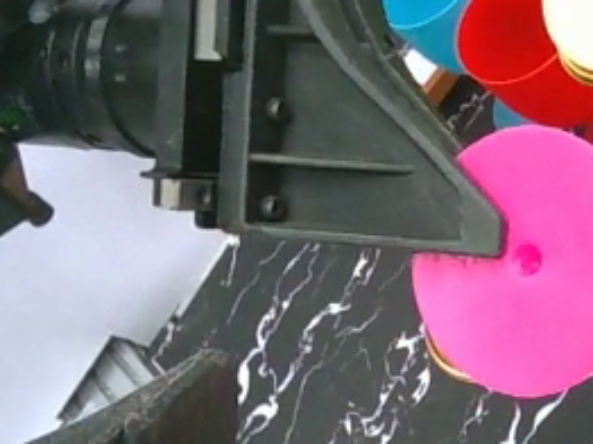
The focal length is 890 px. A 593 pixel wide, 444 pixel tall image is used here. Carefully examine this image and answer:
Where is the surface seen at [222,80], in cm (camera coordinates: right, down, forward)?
(-2.1, -4.2, 27.6)

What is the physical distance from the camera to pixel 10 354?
2.787ft

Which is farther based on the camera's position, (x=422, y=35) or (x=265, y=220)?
(x=422, y=35)

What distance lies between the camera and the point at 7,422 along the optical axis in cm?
87.7

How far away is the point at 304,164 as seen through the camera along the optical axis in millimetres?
268

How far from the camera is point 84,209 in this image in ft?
2.72

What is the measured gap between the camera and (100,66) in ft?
0.99

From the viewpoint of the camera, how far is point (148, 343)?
908 millimetres

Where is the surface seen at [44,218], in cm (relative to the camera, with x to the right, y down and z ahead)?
(-9.0, -0.1, 34.7)

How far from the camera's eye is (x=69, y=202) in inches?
32.22

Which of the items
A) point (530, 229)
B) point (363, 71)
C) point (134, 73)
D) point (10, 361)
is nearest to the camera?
point (530, 229)

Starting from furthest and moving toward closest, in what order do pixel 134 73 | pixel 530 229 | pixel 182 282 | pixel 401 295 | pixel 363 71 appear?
pixel 182 282, pixel 401 295, pixel 134 73, pixel 363 71, pixel 530 229

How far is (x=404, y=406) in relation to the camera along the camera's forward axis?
64.9 centimetres

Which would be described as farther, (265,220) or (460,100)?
(460,100)

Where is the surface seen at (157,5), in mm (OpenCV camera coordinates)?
(-42, -68, 298)

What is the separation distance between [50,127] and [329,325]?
0.43 metres

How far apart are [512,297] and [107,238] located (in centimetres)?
64.9

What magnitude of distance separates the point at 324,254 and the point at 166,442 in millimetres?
647

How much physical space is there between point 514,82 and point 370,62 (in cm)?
24.9

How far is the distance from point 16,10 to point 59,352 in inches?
24.04

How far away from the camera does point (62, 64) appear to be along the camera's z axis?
0.32 m

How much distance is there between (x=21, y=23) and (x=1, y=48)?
0.54 inches

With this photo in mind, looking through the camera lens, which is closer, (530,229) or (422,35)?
(530,229)
